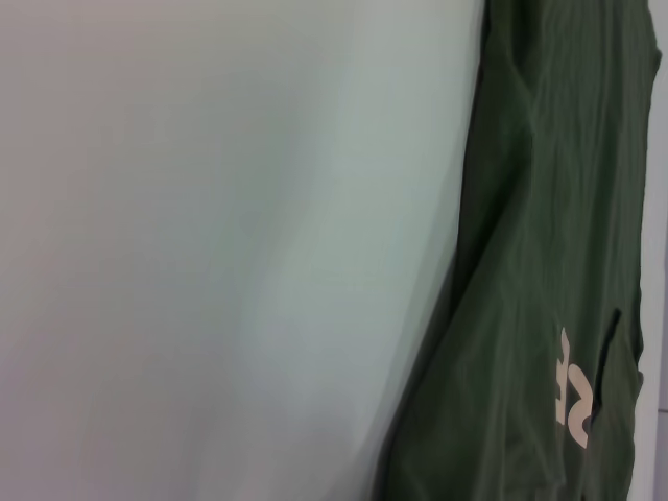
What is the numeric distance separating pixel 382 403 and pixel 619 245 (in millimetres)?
413

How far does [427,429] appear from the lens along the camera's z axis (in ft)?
0.64

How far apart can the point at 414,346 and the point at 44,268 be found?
0.14m

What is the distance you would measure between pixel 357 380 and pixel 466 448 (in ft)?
0.15

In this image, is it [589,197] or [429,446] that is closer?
[429,446]

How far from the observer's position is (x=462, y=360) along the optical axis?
207 millimetres

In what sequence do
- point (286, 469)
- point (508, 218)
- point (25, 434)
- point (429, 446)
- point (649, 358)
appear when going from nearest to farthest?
1. point (25, 434)
2. point (286, 469)
3. point (429, 446)
4. point (508, 218)
5. point (649, 358)

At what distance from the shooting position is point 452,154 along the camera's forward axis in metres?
0.24

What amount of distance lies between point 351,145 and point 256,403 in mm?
75

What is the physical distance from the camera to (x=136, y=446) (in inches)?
4.44

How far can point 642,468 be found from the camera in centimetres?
71.8

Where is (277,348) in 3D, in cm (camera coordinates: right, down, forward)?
(-1.1, 2.2, 14.7)

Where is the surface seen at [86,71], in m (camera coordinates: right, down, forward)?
(-0.039, -0.030, 0.104)

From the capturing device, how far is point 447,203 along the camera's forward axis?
0.23m

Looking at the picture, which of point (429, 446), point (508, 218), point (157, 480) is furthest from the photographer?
point (508, 218)

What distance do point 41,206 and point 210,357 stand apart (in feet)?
0.15

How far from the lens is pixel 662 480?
2.770 ft

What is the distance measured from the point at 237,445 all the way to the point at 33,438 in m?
0.05

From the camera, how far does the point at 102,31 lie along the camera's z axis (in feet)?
0.35

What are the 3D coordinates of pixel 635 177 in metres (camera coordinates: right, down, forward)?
(0.295, -0.074, 0.616)

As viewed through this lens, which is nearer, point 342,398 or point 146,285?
point 146,285

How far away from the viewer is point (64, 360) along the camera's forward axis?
0.10 m

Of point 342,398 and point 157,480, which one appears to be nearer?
point 157,480
